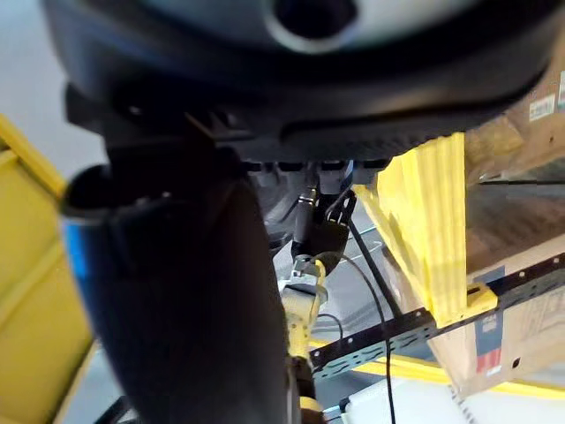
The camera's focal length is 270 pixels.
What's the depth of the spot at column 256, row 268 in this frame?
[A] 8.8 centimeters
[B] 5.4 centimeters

[B] 5.4 centimeters

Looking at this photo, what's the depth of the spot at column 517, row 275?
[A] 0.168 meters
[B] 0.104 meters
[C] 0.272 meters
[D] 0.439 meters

[D] 0.439 meters

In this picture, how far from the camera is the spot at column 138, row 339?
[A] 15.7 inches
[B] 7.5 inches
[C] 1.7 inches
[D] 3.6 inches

[C] 1.7 inches

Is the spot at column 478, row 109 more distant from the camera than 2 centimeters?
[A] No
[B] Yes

[B] Yes

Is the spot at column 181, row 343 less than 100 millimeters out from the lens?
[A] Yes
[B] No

[A] Yes

